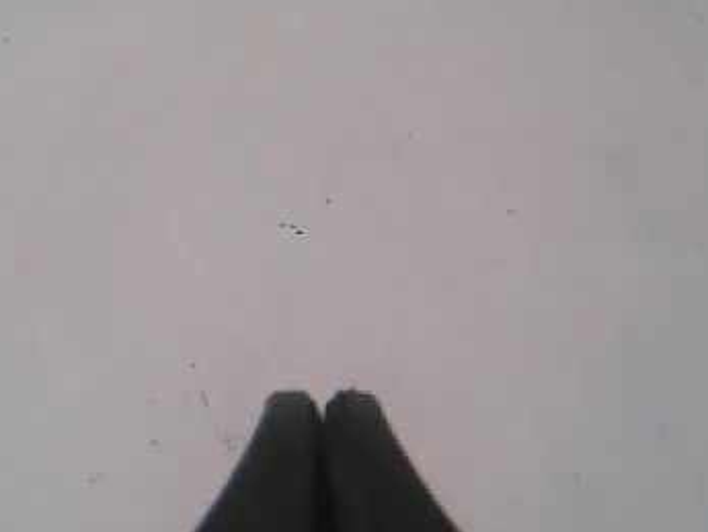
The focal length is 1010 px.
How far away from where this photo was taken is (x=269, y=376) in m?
0.284

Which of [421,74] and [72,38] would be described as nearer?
[421,74]

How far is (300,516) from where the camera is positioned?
0.089 meters

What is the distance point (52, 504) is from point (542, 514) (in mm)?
123

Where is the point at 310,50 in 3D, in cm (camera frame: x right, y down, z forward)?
(-1.7, -8.3, 38.4)

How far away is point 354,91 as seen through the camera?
1.204 ft

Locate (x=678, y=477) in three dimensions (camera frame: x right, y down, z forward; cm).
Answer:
(8.0, 5.2, 25.9)

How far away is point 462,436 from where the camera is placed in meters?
0.269

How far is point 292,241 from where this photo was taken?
318mm

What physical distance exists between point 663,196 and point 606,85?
0.057m

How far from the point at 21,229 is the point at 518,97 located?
0.178 m

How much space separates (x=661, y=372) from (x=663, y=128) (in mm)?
103

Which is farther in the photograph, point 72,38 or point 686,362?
point 72,38

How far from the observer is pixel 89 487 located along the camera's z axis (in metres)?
0.263

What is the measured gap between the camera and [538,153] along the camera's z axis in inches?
13.39

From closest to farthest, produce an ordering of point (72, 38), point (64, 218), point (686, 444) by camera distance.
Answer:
point (686, 444), point (64, 218), point (72, 38)

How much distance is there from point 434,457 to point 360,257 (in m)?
0.072

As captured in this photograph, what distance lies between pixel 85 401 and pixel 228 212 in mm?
80

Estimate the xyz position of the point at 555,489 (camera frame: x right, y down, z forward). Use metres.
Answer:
(0.049, 0.055, 0.257)

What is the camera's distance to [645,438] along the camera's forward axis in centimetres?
26.6

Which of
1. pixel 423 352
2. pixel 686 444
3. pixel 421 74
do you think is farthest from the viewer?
pixel 421 74

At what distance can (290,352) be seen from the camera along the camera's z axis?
0.289 meters

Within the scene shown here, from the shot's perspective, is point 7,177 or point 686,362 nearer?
point 686,362
